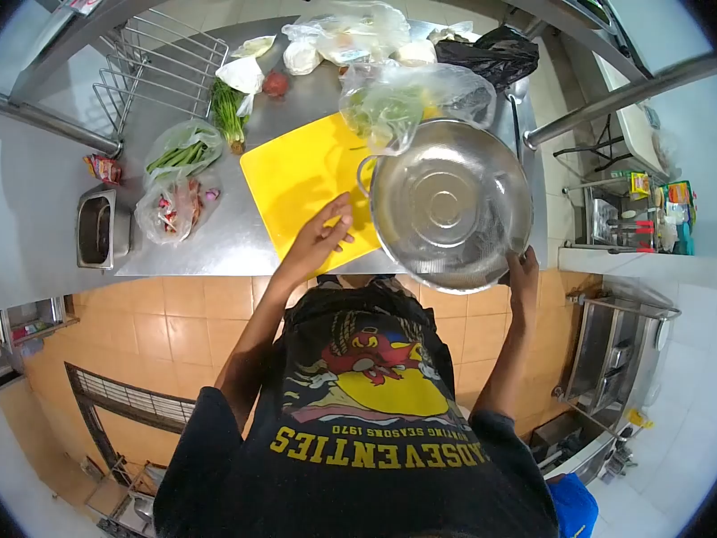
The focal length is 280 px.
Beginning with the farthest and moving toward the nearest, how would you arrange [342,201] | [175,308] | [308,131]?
[175,308] > [308,131] > [342,201]

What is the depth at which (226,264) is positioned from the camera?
0.542 m

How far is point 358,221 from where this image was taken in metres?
0.531

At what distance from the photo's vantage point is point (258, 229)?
546mm

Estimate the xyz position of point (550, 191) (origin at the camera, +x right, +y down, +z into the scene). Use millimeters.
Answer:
(1329, -530, 1507)

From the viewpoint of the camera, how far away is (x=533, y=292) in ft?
1.306

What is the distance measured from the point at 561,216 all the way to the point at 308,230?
1.916 metres

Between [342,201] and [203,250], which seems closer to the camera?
[342,201]

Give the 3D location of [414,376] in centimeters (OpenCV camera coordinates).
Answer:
(7.0, 13.4, 32.2)

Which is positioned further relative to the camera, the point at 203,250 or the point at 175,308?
the point at 175,308

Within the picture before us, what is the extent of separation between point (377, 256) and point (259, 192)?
27.4 cm

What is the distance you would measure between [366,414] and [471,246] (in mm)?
404

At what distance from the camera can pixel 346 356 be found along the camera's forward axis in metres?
0.357

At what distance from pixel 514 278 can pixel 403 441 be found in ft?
1.112

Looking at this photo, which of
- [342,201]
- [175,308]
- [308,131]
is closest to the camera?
[342,201]

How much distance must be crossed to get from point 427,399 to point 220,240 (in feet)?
1.617

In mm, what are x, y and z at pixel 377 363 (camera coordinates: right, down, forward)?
(25, 123, 345)

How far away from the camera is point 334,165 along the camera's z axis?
1.711 ft

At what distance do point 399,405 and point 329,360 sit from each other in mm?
119

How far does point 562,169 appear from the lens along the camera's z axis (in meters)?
1.498

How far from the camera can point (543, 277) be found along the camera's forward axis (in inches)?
60.62

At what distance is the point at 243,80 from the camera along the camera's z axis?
0.443 m
